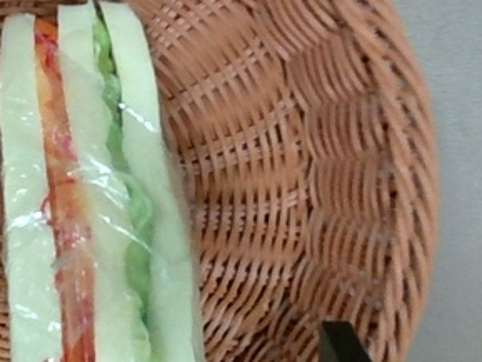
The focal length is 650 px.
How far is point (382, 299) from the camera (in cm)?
22.1
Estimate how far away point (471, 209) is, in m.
0.271
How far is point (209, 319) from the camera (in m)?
0.266
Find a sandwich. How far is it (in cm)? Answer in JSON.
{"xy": [99, 249], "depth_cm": 17.2}
